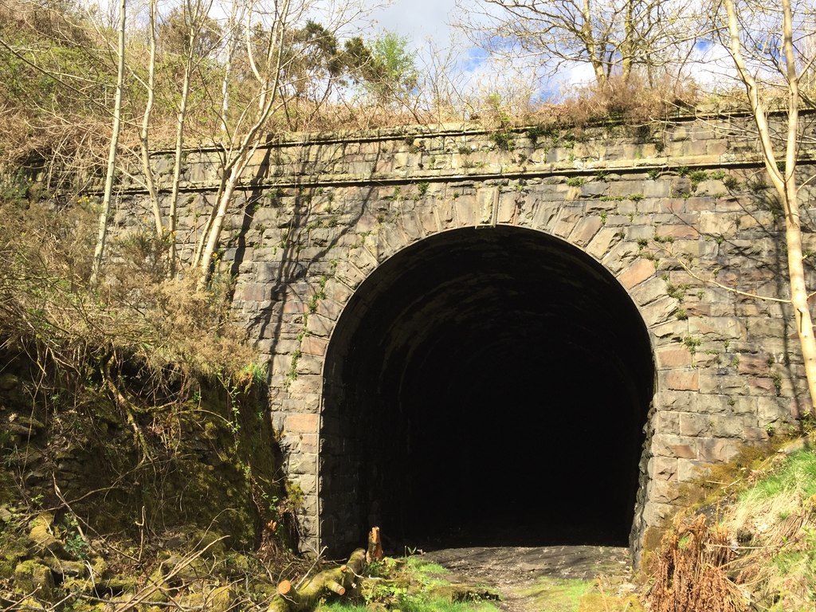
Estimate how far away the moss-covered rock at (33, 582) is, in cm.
480.5
